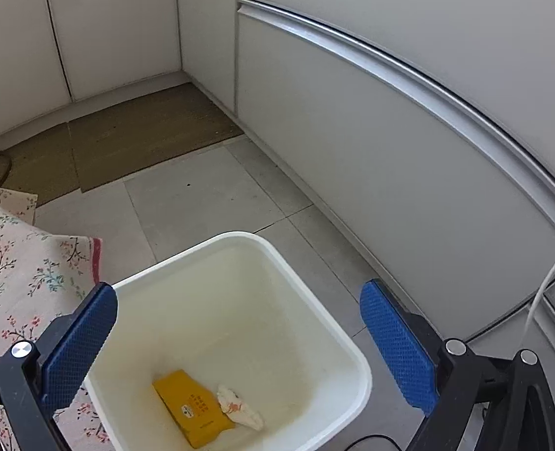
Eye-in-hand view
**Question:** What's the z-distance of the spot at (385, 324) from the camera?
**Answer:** around 9.3 cm

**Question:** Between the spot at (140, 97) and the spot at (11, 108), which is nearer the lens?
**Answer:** the spot at (11, 108)

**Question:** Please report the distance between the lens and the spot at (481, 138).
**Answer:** around 27.5 cm

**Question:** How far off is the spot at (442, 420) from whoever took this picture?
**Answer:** around 4.8 cm

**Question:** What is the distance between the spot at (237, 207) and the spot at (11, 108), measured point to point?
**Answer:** around 79.3 cm

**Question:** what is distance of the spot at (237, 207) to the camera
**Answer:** around 68.5 cm

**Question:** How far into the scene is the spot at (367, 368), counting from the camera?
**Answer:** around 24.2 cm

